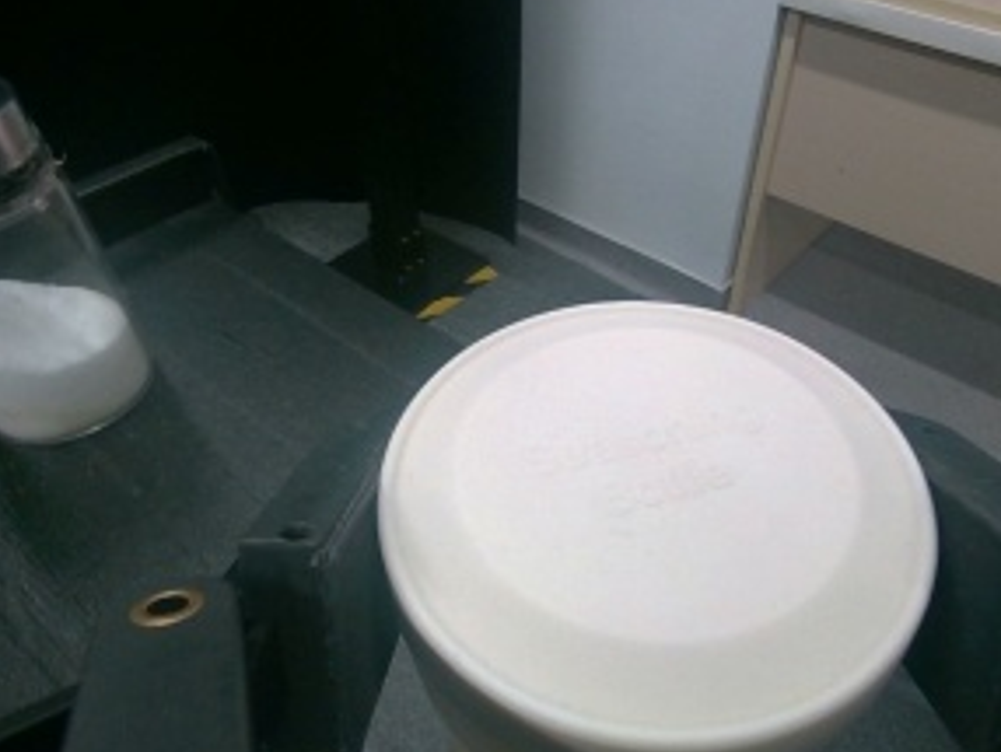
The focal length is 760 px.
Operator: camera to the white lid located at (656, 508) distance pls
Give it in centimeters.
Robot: approx. 8.2 centimeters
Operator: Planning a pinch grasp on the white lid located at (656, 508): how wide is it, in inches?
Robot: approx. 2.3 inches
